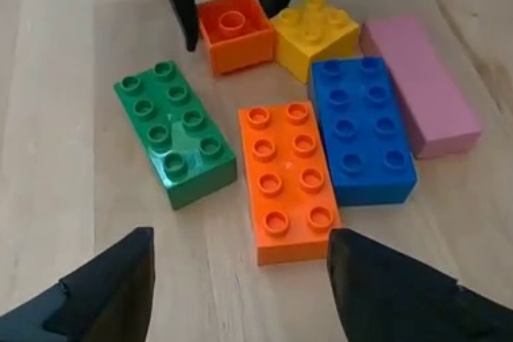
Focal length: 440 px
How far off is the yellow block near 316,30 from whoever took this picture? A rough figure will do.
It's about 20 centimeters away.
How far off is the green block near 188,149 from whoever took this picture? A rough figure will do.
It's about 18 centimeters away.
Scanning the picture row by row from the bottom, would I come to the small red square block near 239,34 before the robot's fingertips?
No.
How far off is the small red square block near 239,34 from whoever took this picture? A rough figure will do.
It's about 21 centimeters away.
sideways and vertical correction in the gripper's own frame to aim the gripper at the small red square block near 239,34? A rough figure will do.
In the gripper's own frame, pointing the fingers straight at the small red square block near 239,34 calls for a shift of 1 centimeter to the right and 5 centimeters up.
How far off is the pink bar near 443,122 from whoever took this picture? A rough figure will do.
It's about 18 centimeters away.
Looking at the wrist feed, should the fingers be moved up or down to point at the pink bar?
Camera frame says up.
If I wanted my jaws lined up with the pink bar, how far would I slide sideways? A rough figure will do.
9 centimeters to the right to line up with the pink bar.
